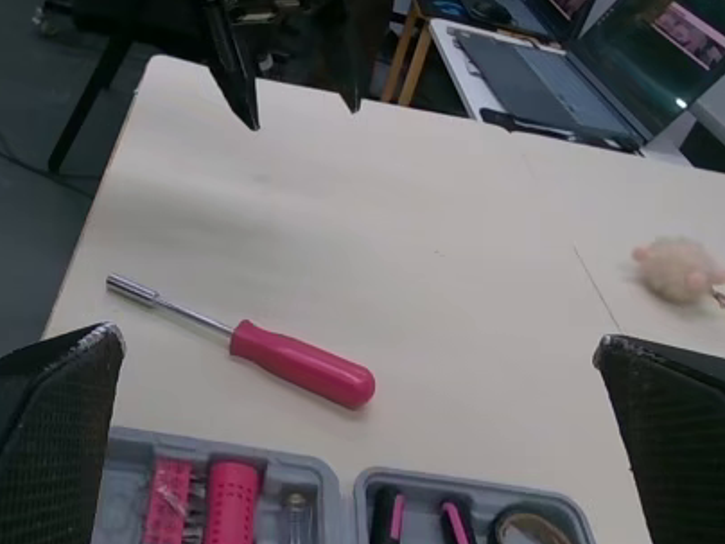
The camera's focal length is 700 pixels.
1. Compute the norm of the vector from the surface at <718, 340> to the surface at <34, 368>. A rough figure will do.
58 centimetres
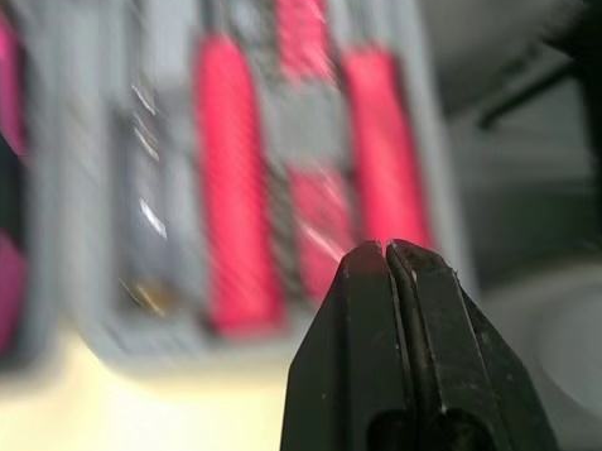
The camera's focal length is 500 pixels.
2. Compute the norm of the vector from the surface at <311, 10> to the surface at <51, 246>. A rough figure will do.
11 centimetres
